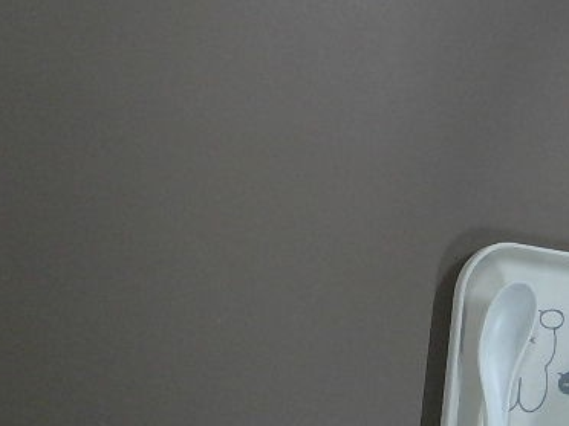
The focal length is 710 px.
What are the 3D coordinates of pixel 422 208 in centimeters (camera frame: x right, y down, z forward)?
(7.8, -0.3, 39.7)

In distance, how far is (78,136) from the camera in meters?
0.330

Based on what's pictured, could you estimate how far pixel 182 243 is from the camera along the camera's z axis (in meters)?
0.346

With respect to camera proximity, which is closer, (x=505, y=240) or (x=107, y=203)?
(x=107, y=203)

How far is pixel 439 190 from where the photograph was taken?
0.402m

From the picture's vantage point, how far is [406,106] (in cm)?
39.5

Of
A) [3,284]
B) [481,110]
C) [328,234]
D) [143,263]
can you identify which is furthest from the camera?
[481,110]

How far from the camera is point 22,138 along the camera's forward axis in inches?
12.65

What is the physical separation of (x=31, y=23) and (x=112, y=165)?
0.072m

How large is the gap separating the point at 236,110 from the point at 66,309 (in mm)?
123

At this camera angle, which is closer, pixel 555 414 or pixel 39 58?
pixel 39 58

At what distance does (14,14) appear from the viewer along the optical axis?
32.1 cm

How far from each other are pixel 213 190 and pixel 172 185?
2.0 cm

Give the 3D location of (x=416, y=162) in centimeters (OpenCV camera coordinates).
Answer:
(7.5, -2.8, 39.7)

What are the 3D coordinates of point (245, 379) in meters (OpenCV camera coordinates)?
(-0.019, 0.082, 0.356)

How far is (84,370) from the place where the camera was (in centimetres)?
32.8

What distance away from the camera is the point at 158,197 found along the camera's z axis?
0.342m

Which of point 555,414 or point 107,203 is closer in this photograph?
point 107,203

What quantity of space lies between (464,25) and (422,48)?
3.4 cm

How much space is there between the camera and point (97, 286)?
33.1cm

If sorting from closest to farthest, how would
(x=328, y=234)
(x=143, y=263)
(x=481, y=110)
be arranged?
(x=143, y=263)
(x=328, y=234)
(x=481, y=110)

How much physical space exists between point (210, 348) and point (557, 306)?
0.219 m

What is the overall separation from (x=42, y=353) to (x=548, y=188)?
0.301 meters
